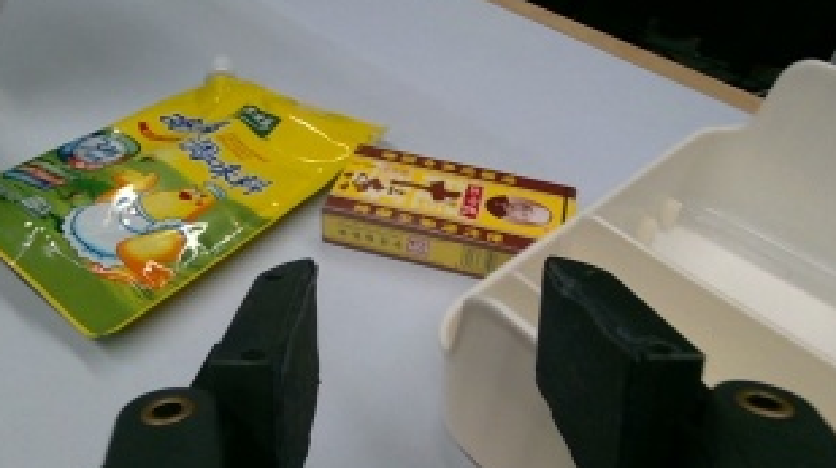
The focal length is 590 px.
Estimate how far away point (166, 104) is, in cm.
37.9
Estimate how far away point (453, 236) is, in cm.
27.7
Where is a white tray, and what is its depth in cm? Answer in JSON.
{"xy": [777, 234], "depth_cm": 30.4}
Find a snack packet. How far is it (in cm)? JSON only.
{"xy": [125, 212], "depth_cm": 28.7}
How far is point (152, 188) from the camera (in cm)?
30.2
